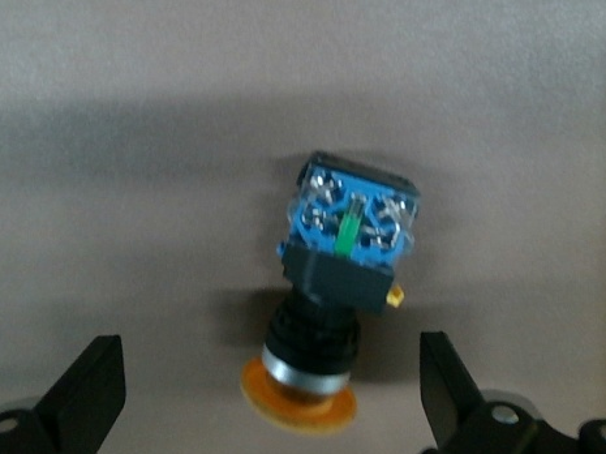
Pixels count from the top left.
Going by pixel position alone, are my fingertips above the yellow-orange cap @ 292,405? yes
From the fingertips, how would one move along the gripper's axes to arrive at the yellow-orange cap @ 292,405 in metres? right: 0.007m, down: 0.013m, back: 0.014m
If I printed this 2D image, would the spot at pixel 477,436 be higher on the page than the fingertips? no
